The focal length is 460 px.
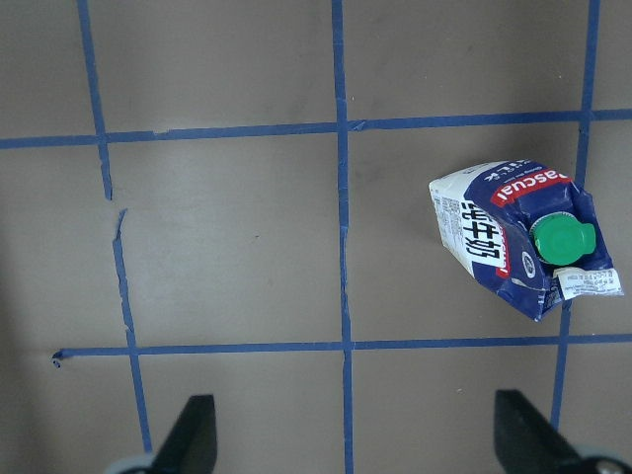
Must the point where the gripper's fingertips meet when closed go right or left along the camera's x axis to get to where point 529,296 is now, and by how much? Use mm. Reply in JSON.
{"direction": "right", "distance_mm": 126}

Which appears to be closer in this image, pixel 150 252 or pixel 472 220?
pixel 472 220

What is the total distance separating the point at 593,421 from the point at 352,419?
0.280m

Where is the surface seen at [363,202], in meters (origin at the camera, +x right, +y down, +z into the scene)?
(0.047, -0.035, 0.475)

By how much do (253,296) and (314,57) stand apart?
0.255 metres

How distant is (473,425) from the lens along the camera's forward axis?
0.536 metres

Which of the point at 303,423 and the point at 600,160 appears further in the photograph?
the point at 303,423

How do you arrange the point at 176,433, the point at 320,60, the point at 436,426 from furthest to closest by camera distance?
the point at 436,426, the point at 320,60, the point at 176,433

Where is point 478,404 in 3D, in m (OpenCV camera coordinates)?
(0.185, 0.193, 0.529)

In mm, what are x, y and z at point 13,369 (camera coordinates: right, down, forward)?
(-359, 157, 538)

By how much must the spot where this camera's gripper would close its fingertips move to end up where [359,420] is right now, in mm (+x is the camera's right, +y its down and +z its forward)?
(37, 157, 379)

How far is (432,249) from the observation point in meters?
0.485

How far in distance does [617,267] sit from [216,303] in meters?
0.431

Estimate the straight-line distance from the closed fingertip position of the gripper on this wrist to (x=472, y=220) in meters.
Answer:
0.239

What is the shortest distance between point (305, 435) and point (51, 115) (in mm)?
449

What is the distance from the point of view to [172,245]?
0.493 meters

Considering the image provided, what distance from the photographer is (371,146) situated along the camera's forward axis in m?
0.461

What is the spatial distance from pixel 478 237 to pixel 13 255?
0.482 meters

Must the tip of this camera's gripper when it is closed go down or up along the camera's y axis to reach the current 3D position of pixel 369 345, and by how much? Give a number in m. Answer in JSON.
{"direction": "down", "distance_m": 0.063}

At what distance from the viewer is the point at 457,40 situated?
43.4 centimetres

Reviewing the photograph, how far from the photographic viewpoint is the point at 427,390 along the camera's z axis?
0.526m

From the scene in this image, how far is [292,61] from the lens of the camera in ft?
1.455

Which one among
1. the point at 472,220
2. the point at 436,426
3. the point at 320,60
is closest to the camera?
the point at 472,220

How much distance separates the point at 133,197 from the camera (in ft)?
1.580

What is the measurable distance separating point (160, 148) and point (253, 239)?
5.20 inches

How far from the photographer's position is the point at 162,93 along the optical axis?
1.491 ft

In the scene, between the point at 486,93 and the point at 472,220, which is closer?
the point at 472,220
